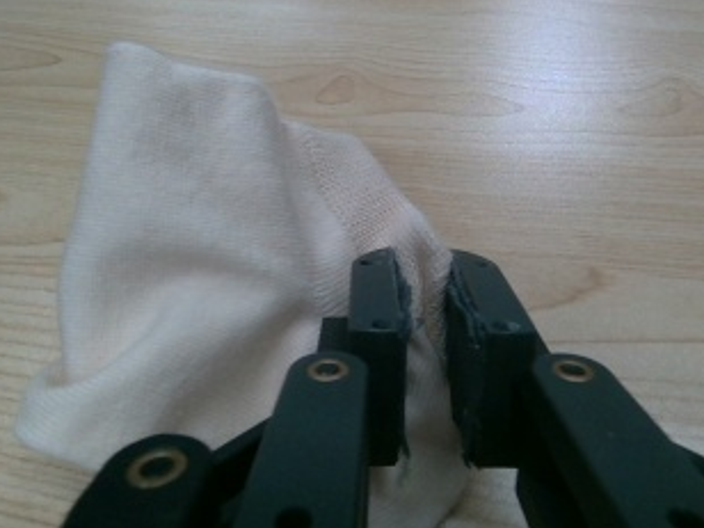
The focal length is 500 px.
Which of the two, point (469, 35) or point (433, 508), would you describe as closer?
point (433, 508)

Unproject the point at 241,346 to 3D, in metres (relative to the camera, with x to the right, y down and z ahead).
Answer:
(-0.021, 0.015, 0.094)

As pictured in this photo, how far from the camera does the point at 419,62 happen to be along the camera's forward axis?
0.543ft

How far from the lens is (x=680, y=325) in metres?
0.107

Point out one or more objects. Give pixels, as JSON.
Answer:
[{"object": "bunched sock", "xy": [195, 277]}]

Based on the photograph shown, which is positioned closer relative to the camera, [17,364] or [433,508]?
[433,508]

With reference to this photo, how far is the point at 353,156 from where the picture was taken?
0.389 ft

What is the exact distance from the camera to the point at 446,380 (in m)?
0.087

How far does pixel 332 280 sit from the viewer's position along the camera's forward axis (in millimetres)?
101

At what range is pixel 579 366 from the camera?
0.068 metres

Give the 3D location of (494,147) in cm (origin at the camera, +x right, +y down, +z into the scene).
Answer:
(4.1, -3.4, 14.2)

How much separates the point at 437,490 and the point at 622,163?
105 mm

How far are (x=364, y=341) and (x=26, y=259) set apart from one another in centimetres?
11.0

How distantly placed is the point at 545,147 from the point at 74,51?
0.170 meters

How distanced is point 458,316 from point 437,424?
19 millimetres

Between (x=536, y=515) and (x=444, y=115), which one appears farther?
(x=444, y=115)

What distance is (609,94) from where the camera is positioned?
0.489 ft

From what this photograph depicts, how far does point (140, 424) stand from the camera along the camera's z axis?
0.291 ft
